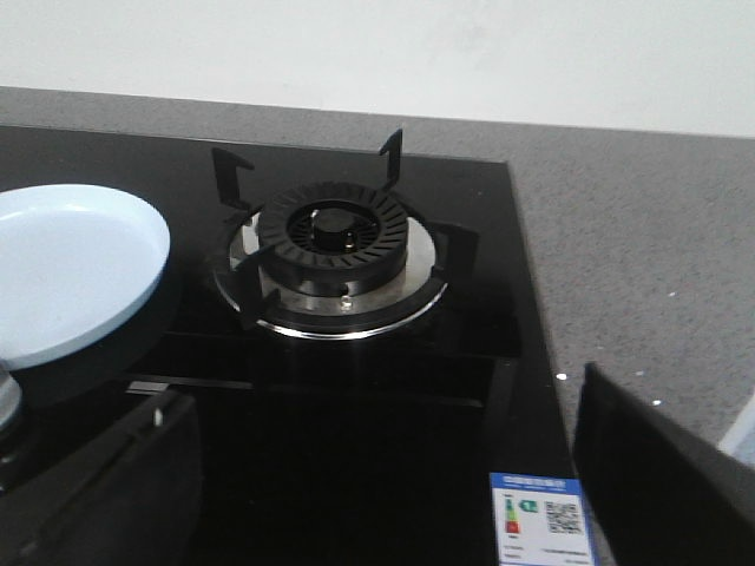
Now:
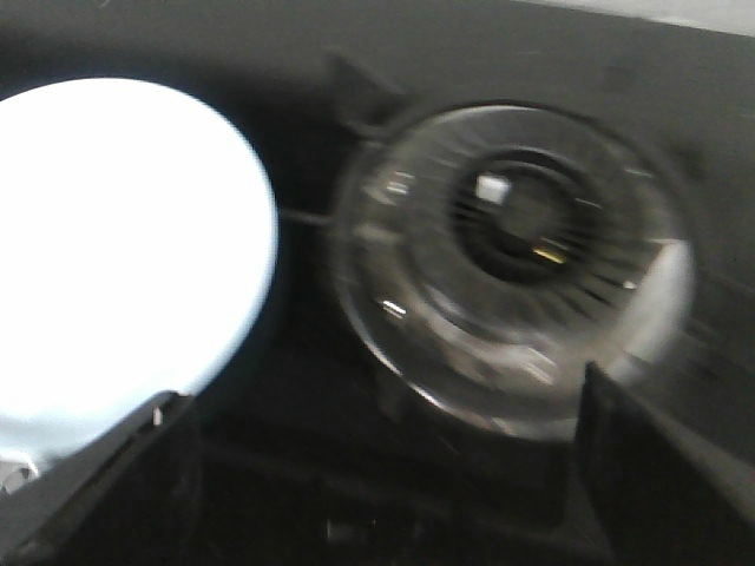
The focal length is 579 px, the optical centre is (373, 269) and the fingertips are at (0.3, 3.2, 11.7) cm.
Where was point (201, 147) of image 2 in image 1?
[124, 218]
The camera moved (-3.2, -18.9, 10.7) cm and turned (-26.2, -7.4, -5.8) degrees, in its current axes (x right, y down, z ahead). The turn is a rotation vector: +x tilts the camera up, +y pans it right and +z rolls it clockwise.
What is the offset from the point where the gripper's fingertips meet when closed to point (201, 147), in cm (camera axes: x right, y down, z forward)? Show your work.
Same point in image 1: (124, 218)
Lens distortion: small
With the camera's turn undone = (124, 218) rotated by (26.2, 7.4, 5.8) degrees = (197, -98)
Disparity in y = -98 - 147 = -245 px
Pixels from centre = -98 - 269 = -367 px
Depth = (focal length * move down - pixels from centre * move ahead) / disparity = (579 * (-18.9) - (-367) * 10.7) / (-245) = (-10943.1 - (-3926.9)) / (-245) = -7016.2 / (-245) = 28.6 cm
Right of the camera = (x - centre x) * depth / focal length = (201 - 373) * 28.6 / 579 = -8.5 cm
Down from the camera = (y - centre y) * depth / focal length = (147 - 269) * 28.6 / 579 = -6.0 cm
Offset = (right, down, depth) - fingertips = (-8.5, -6.0, 28.6) - (0.3, 3.2, 11.7) = (-8.8, -9.2, 16.9) cm
Between the fingers? no
